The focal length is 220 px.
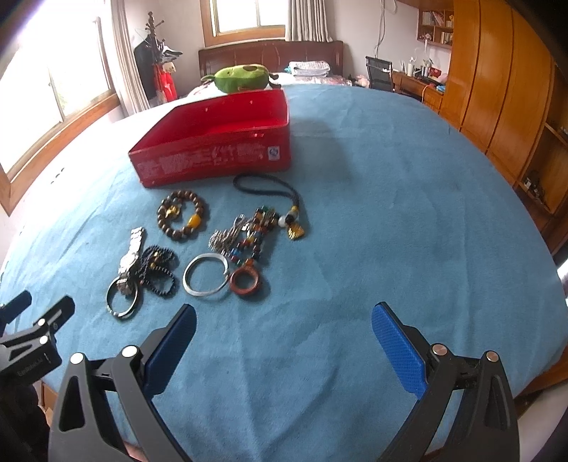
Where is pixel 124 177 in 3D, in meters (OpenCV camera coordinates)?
(-0.312, -0.128, 0.330)

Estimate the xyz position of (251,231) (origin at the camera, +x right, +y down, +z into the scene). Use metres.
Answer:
(-0.034, -0.012, 0.228)

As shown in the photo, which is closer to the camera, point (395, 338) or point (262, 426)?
point (395, 338)

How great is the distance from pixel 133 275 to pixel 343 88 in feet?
2.73

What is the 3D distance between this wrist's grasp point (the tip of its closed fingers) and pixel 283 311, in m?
0.06

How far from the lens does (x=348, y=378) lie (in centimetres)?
14.2

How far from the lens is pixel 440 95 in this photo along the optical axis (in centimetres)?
132.6

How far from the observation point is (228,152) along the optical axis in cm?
26.6

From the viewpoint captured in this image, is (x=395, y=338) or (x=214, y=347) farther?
(x=214, y=347)

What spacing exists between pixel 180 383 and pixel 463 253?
0.33 m

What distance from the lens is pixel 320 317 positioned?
17.5cm

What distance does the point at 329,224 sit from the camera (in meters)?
0.24

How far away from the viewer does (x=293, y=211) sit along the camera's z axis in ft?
0.77

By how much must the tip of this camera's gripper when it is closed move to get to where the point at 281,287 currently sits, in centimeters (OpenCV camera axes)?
(-0.3, 0.4, 6.4)

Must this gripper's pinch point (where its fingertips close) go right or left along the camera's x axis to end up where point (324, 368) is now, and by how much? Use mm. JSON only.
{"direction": "right", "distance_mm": 31}

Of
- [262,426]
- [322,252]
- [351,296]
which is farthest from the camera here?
[322,252]

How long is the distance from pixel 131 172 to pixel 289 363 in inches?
16.63

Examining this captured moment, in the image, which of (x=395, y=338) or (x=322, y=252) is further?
(x=322, y=252)

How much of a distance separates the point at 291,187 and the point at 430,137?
1.351ft

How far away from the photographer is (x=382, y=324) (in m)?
0.10

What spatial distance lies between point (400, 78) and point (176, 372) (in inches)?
120.00

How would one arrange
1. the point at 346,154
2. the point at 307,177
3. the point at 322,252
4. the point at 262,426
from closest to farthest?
the point at 262,426 → the point at 322,252 → the point at 307,177 → the point at 346,154

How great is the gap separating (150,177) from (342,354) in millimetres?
343

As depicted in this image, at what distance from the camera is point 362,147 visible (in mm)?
339

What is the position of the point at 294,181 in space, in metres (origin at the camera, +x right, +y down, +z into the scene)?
(0.015, -0.081, 0.282)

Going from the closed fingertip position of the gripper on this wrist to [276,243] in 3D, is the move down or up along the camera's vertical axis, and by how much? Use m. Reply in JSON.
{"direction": "up", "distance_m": 0.035}

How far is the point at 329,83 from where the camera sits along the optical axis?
185.3cm
